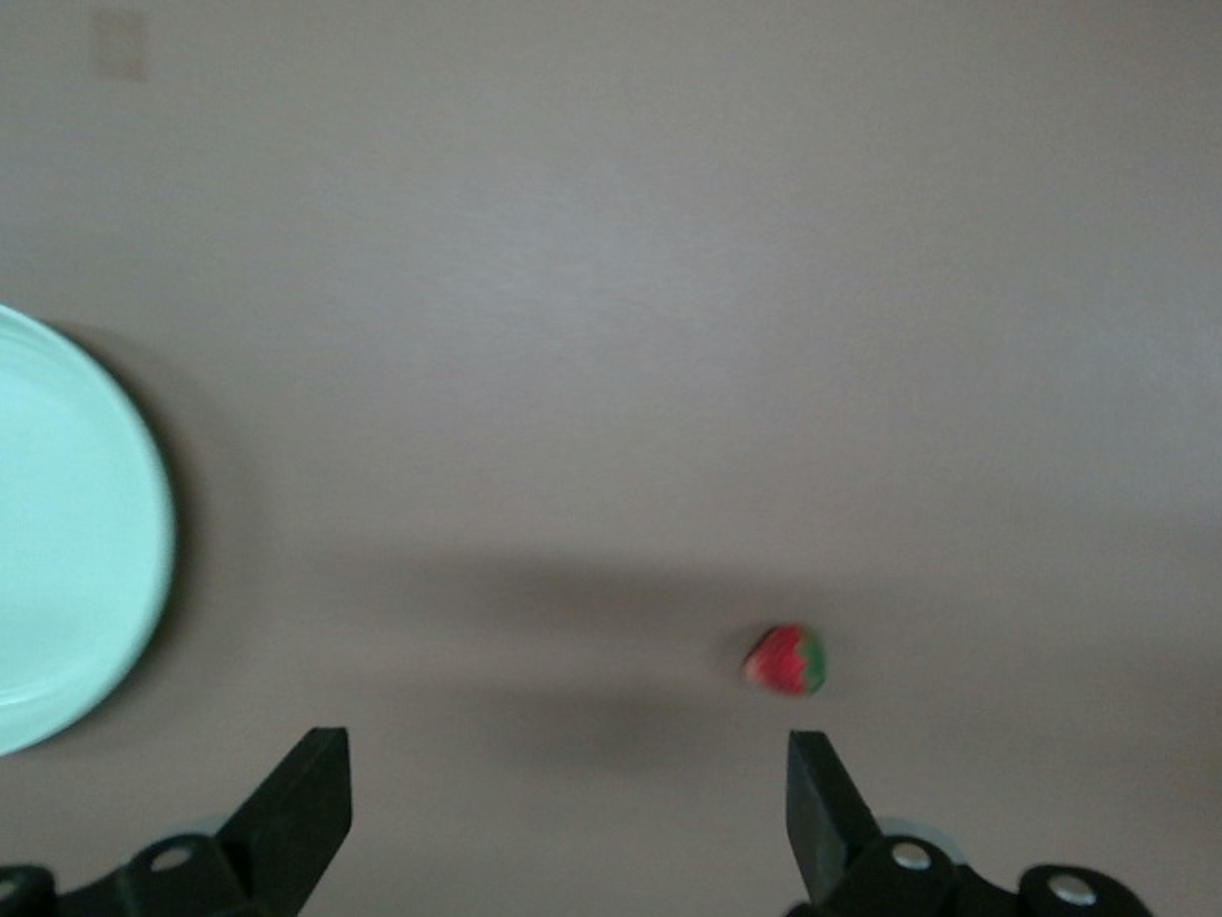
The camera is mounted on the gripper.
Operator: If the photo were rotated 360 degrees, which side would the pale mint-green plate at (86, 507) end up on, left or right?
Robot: left
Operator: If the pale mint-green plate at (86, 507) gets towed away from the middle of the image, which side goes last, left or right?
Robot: right
